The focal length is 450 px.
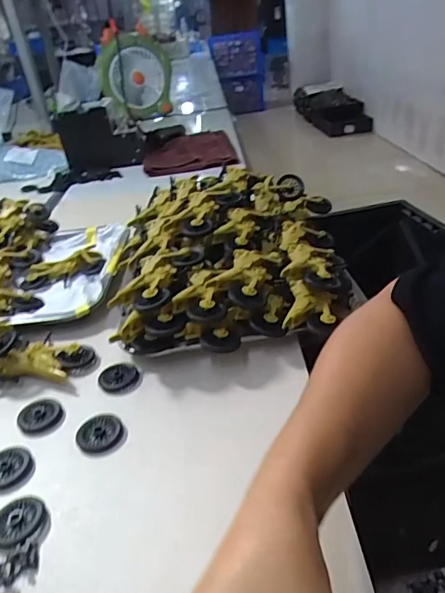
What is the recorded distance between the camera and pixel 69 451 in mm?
371

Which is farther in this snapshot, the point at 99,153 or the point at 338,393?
the point at 99,153

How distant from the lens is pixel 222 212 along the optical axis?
1.902ft

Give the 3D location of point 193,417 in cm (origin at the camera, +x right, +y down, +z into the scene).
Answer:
(-2.5, 10.5, 39.2)

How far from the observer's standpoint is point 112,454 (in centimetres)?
36.5

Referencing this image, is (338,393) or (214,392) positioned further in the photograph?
(214,392)

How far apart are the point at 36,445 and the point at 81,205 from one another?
705mm

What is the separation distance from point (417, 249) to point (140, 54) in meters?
1.156

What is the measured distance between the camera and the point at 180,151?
113.8cm

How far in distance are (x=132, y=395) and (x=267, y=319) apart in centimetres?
14.6

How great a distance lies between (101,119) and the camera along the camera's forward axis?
108.3 cm

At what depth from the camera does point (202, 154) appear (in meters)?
1.096

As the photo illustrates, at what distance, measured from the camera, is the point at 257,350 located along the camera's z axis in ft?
1.484

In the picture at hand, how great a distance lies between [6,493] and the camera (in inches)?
13.50

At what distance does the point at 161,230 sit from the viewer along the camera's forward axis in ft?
1.850

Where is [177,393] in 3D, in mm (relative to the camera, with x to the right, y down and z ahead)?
(-41, 90, 419)

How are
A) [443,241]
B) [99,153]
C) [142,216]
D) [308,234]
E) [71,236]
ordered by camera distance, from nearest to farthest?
[308,234] → [142,216] → [71,236] → [443,241] → [99,153]

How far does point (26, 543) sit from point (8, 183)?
1070mm

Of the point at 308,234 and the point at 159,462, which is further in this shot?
the point at 308,234

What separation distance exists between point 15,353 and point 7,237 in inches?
12.03

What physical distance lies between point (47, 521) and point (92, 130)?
987 millimetres

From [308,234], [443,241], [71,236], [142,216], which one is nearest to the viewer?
[308,234]

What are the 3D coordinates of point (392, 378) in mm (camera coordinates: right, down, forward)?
(110, 53, 294)
